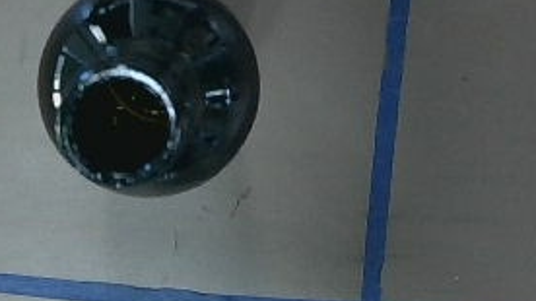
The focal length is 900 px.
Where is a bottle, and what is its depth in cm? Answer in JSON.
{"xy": [150, 74], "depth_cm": 21.5}
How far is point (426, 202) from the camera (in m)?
0.452
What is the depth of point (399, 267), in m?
0.454
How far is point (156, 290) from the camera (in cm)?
45.1
